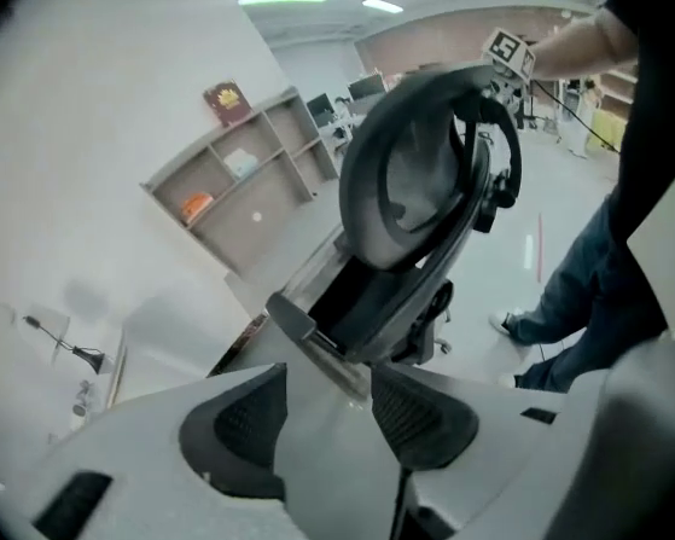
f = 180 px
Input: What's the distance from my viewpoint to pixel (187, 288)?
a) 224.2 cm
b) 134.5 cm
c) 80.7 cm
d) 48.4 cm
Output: c) 80.7 cm
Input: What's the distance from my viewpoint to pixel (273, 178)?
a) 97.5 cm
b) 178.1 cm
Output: a) 97.5 cm
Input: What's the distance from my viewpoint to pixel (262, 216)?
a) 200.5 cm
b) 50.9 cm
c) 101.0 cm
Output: c) 101.0 cm
